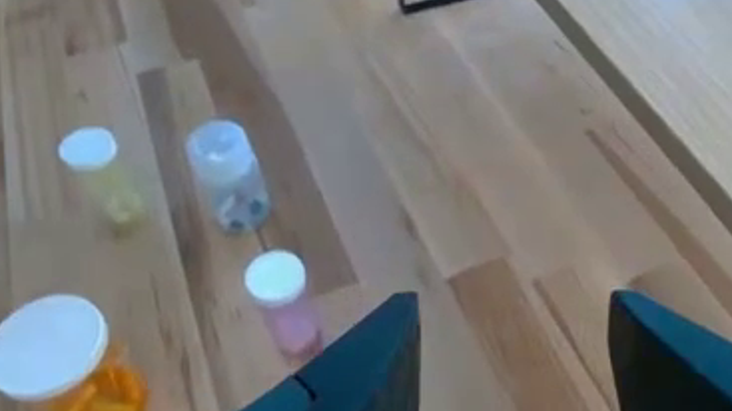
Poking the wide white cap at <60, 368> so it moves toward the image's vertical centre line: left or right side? left
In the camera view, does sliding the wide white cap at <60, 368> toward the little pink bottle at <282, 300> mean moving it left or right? right
